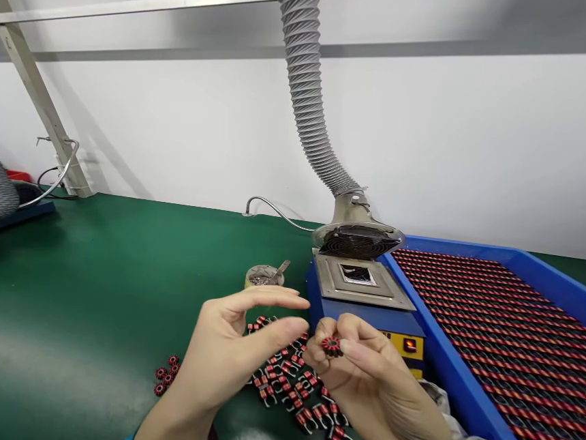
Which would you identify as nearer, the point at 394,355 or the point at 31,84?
the point at 394,355

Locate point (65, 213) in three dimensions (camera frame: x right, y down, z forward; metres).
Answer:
(-0.918, -0.029, 0.675)

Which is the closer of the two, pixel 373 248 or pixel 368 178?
pixel 373 248

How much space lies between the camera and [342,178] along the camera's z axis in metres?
0.60

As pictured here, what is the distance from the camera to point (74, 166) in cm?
66.1

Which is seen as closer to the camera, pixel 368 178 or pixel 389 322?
pixel 389 322

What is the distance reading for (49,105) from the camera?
0.51 m

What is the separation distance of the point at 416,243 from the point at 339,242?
0.35 m

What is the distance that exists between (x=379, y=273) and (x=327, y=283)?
11.5cm

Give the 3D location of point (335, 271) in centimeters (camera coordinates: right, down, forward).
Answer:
(7.5, 13.0, 45.5)

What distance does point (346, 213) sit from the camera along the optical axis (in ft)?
1.83

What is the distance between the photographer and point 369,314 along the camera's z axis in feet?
1.32

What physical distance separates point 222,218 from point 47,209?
0.66m

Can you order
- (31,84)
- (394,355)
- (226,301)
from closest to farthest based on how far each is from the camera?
(226,301), (394,355), (31,84)

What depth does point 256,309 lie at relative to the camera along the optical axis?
17.65 inches

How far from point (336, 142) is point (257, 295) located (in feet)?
2.17

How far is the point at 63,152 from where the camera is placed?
611 millimetres

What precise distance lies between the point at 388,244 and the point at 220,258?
0.59 m

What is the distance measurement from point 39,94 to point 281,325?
1.04 meters

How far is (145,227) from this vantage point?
32.28 inches

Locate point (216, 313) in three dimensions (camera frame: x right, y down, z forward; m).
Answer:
(-0.058, 0.094, 0.159)

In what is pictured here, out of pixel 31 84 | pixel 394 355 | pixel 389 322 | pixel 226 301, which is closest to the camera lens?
pixel 226 301

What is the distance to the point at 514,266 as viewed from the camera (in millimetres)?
742
